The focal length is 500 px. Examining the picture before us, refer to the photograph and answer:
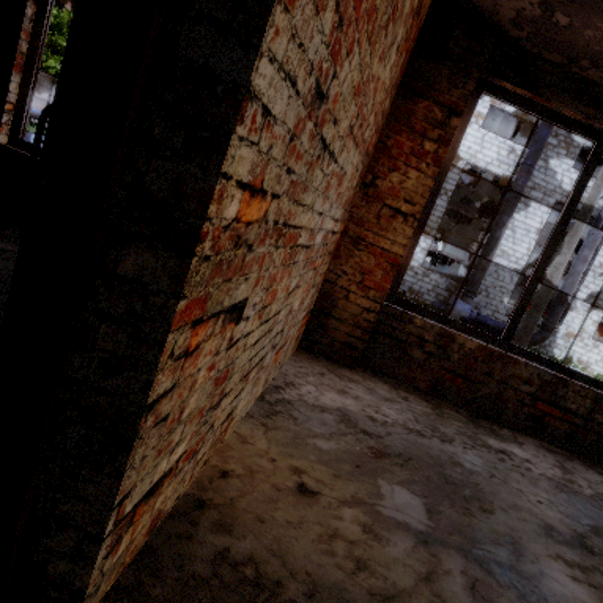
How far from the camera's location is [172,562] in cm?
172

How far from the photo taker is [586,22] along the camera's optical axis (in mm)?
3622

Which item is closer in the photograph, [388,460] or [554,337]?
[388,460]

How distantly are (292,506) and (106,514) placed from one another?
1.15 metres

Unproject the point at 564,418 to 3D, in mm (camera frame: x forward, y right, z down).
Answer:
(4729, 2671, 1182)

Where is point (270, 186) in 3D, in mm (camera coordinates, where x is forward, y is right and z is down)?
(1584, -85, -336)

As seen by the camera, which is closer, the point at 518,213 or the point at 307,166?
the point at 307,166

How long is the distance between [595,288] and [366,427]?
23354 mm

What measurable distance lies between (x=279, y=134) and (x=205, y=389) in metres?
0.87

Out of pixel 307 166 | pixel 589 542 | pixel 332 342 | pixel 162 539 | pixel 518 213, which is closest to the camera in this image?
pixel 162 539

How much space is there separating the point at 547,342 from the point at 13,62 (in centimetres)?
2349

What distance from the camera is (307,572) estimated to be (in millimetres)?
1873

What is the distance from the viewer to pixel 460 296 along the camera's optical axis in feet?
77.5

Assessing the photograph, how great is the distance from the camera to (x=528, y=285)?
4.75 meters

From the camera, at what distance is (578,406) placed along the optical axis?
15.4ft

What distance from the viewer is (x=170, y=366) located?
131cm

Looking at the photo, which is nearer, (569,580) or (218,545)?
(218,545)

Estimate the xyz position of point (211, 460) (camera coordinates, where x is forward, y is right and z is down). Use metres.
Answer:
(2.44, -0.43, 0.78)

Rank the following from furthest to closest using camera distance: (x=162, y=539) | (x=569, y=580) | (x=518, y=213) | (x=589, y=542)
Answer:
(x=518, y=213) → (x=589, y=542) → (x=569, y=580) → (x=162, y=539)

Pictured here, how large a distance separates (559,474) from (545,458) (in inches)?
11.3

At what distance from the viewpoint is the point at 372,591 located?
1874 millimetres

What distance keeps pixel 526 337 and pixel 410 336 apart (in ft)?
38.3

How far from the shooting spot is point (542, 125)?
2112cm
